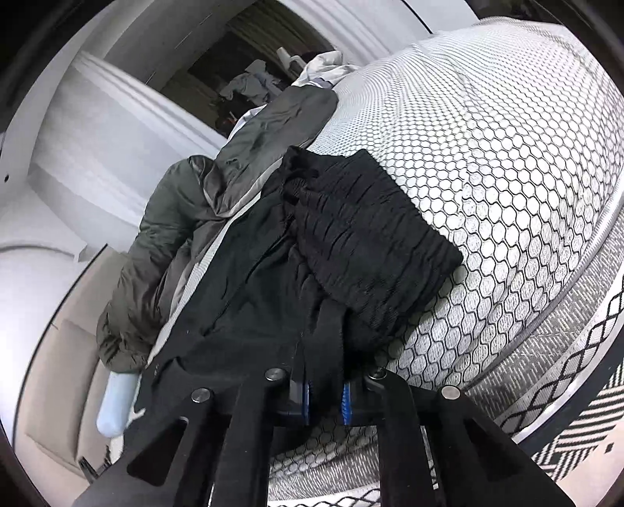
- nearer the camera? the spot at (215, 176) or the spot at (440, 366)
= spot at (440, 366)
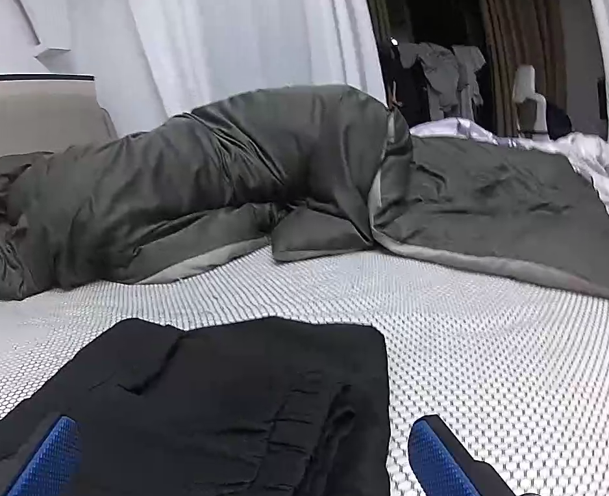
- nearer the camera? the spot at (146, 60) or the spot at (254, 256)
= spot at (254, 256)
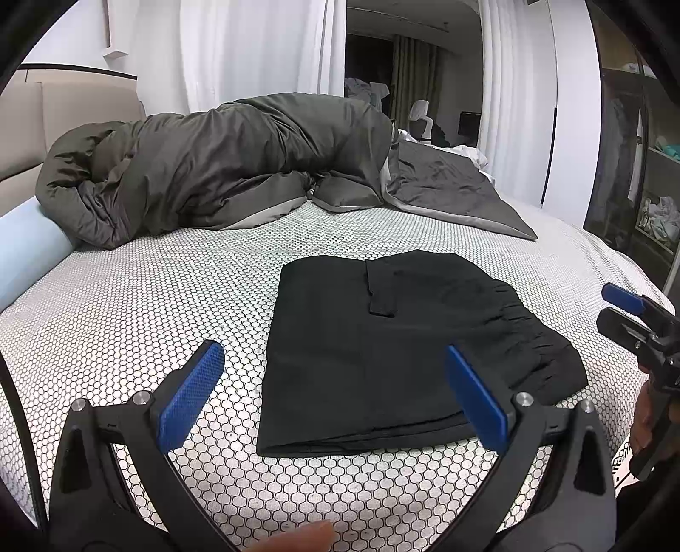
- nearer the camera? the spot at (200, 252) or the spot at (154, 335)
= spot at (154, 335)
